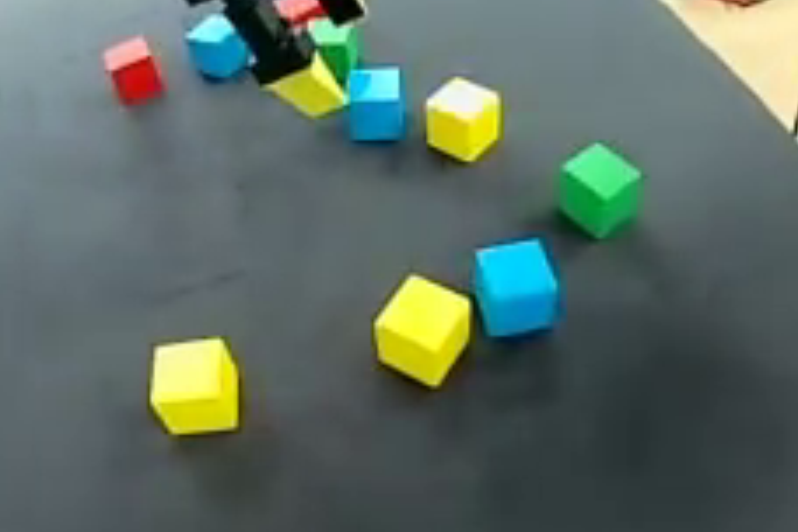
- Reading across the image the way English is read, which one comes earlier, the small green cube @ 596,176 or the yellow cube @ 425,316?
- the yellow cube
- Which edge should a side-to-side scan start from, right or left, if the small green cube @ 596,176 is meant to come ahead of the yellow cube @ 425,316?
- right
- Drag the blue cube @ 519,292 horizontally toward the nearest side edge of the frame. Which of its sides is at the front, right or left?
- right
